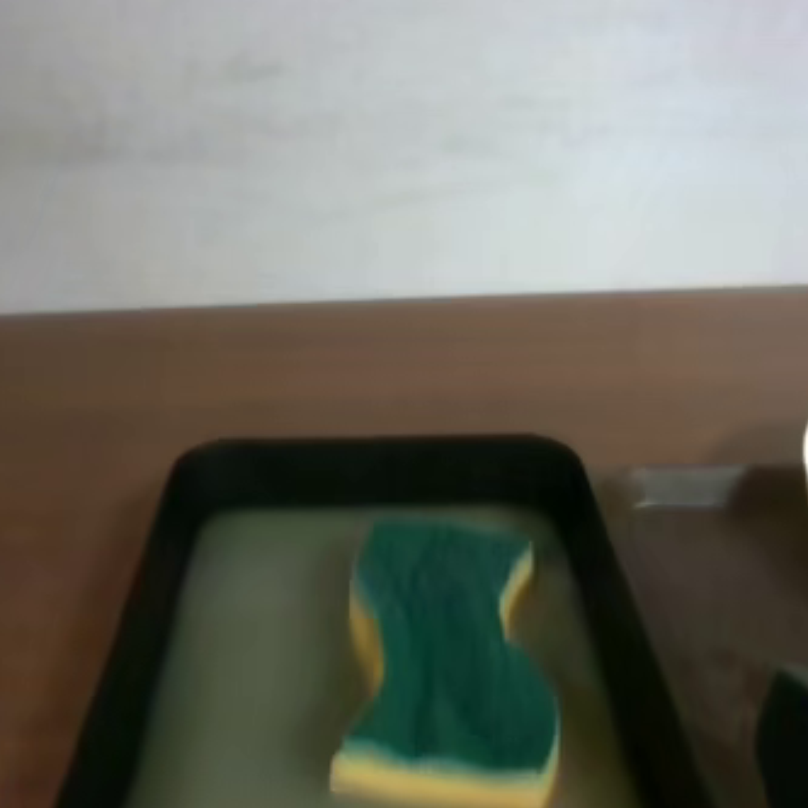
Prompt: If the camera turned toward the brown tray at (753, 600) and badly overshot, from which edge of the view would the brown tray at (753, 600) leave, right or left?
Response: left

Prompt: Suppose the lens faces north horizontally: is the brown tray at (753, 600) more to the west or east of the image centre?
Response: east

